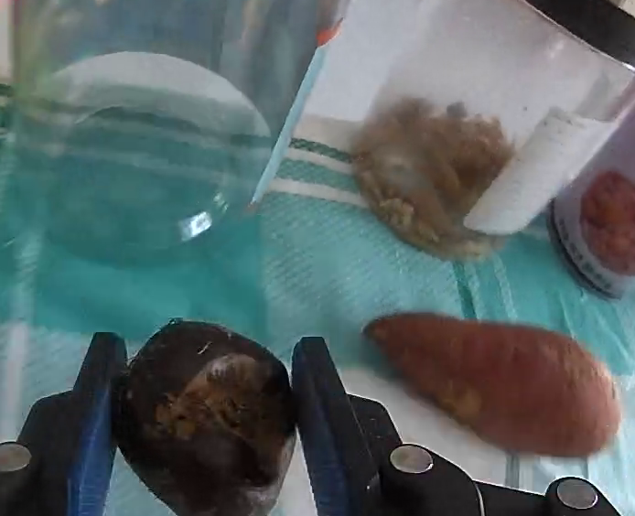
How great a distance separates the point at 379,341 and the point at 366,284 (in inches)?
0.96

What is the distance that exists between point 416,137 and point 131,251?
105 millimetres

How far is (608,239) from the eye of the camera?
22.7cm

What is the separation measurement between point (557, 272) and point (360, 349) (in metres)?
0.110

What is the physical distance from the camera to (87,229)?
0.150m

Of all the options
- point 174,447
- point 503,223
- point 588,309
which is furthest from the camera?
point 588,309

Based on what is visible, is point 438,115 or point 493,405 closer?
point 493,405

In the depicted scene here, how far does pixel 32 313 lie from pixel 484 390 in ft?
0.431

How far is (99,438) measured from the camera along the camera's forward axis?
86mm

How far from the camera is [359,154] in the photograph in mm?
218

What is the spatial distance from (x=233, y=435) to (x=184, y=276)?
0.070m

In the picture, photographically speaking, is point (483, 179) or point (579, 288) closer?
point (483, 179)

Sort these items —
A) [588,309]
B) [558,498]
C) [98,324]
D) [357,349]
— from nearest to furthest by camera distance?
[558,498] < [98,324] < [357,349] < [588,309]

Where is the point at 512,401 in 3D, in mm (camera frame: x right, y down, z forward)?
(60, 43, 161)

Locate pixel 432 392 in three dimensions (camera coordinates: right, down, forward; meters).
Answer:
(0.035, 0.040, 0.165)

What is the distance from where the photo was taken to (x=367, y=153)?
21.4 cm

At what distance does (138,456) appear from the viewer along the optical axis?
100mm

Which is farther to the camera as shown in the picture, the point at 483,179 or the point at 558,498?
the point at 483,179

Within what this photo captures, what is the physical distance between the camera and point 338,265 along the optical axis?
0.186 metres

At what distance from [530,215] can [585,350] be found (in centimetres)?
5.6

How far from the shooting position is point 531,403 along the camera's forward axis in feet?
0.526

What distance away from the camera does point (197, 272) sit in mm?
166

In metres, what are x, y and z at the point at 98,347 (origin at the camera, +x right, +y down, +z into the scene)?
(-0.044, 0.019, 0.108)
